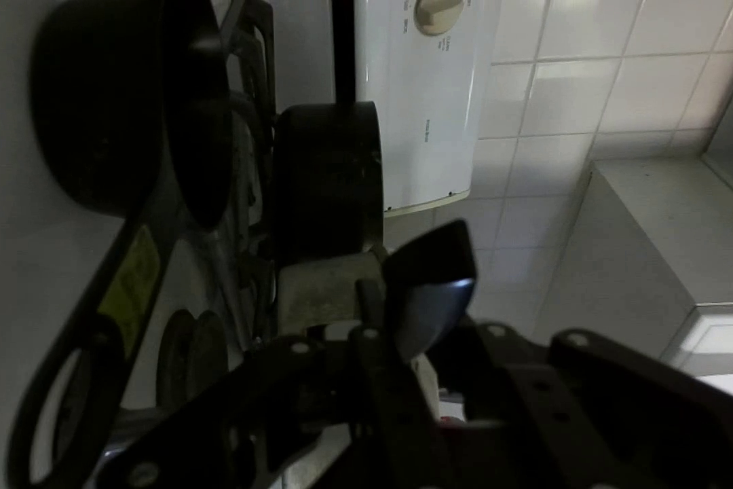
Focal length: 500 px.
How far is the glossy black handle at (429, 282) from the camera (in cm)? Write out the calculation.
Actual span ≈ 2.2 cm
Edges: (409, 242), (452, 328)
Span in the image = sqrt((452 - 409)^2 + (328 - 242)^2) = 96 px
Distance = focal length * actual span / span in the image = 500 * 2.2 / 96 = 11.5 cm
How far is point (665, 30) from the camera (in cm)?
62.0
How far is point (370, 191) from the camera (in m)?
0.378
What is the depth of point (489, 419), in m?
0.103
